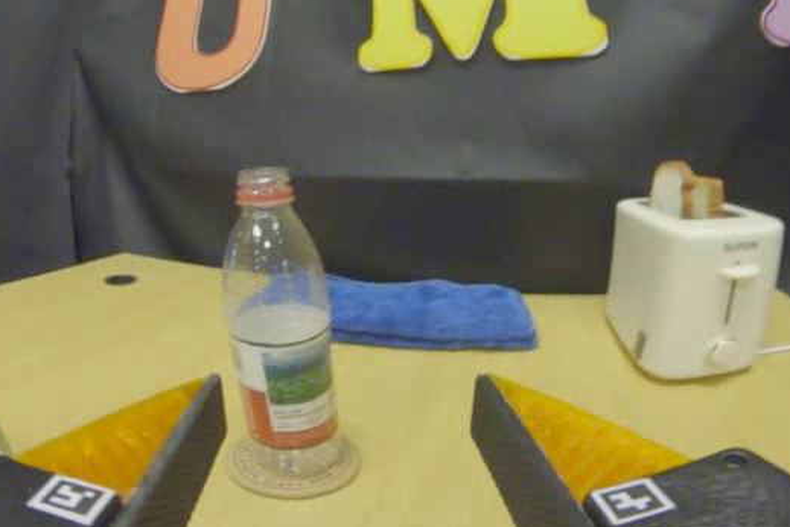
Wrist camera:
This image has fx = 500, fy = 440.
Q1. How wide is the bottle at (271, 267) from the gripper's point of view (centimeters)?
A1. 5.4

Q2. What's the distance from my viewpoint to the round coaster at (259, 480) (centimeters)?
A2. 26.3

